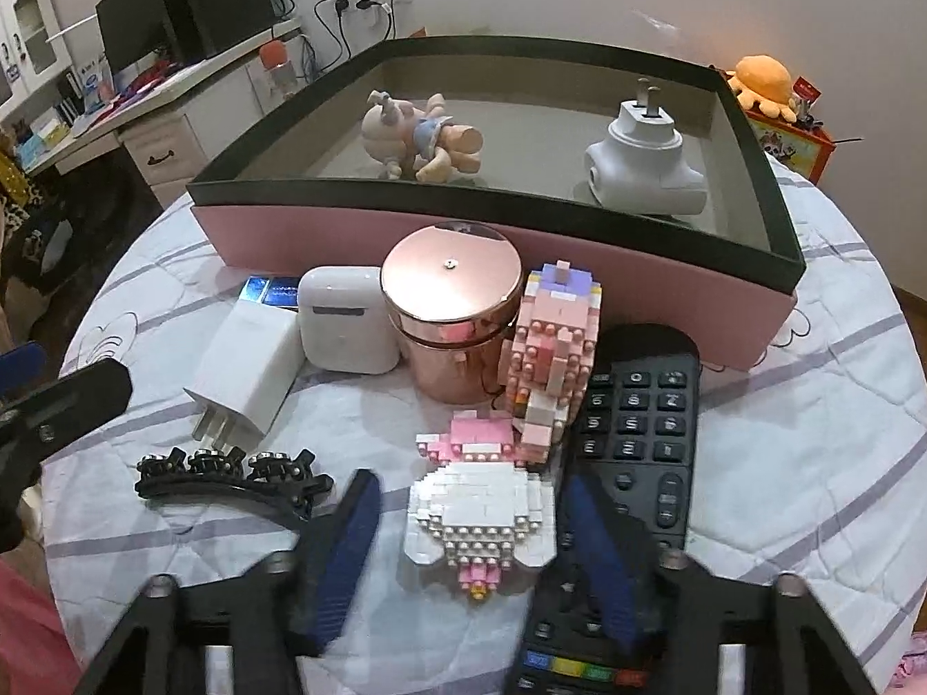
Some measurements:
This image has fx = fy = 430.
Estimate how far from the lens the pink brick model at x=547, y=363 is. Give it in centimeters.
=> 12cm.
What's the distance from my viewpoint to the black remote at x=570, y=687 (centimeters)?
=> 9cm.
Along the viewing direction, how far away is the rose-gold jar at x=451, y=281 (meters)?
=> 0.13m.
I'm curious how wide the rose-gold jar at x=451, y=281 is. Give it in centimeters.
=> 4cm.
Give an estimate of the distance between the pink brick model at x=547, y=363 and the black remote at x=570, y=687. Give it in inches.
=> 4in.
